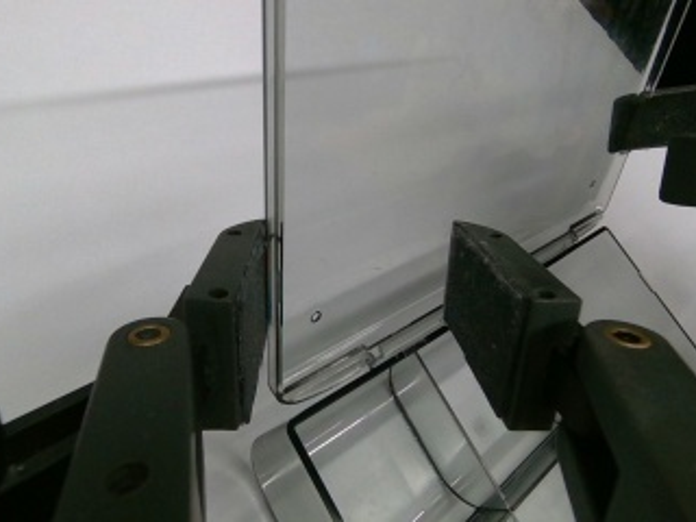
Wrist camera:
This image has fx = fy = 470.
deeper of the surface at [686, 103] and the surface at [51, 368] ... The surface at [686, 103].
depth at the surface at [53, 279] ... 15 centimeters.
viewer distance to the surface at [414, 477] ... 17 centimeters.
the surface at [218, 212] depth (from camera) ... 18 centimeters.
